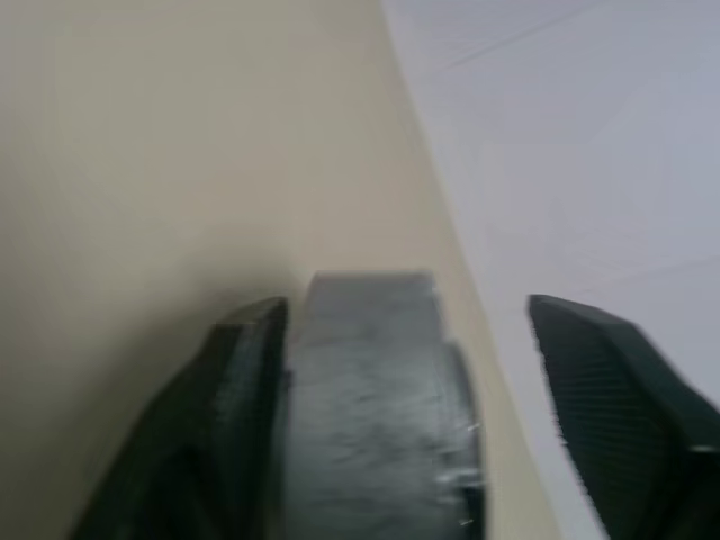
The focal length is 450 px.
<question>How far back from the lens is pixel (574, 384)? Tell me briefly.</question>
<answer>Approximately 3.2 inches.</answer>
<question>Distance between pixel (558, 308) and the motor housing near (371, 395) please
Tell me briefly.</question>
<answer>Roughly 1.7 inches.</answer>
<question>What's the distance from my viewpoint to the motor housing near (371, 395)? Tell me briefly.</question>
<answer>Its depth is about 3.0 inches.</answer>
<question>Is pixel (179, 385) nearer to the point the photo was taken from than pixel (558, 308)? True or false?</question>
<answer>true</answer>
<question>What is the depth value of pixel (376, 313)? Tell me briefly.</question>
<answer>Pixel (376, 313) sits about 3.6 inches away.</answer>
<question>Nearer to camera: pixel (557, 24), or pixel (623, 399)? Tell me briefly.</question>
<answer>Looks like pixel (623, 399).</answer>
